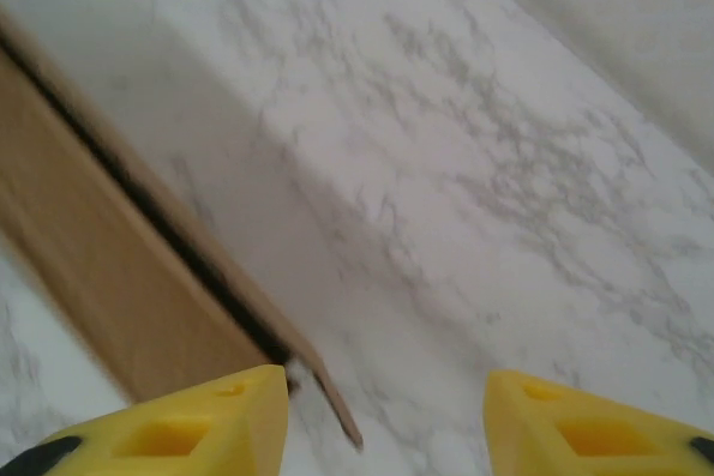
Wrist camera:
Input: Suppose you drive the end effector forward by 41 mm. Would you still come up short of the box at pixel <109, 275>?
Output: yes
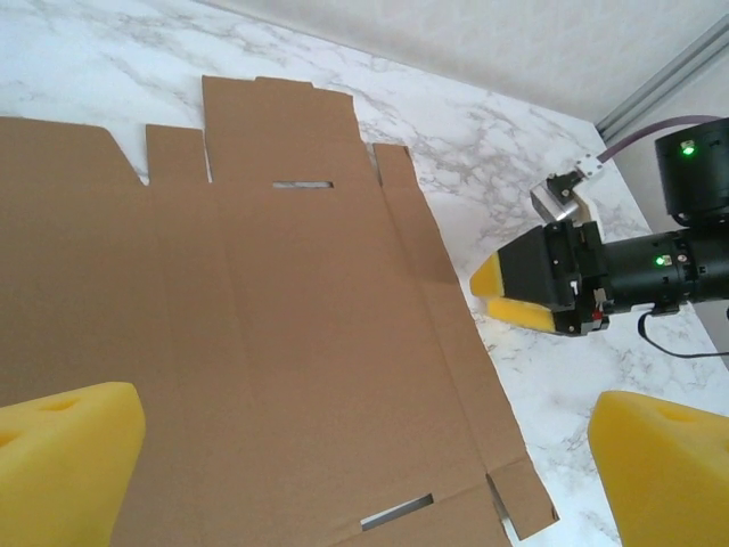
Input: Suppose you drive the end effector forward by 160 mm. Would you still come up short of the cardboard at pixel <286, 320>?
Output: yes
